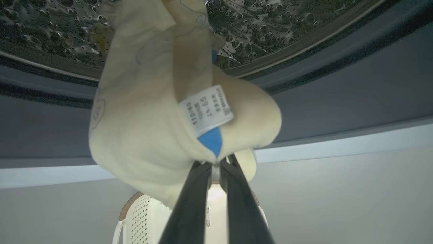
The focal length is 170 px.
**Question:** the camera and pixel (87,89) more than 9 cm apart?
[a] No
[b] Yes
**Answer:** b

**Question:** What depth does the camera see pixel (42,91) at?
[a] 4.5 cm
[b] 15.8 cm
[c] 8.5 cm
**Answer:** b

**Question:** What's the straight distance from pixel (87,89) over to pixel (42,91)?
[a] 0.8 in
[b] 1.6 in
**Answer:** b

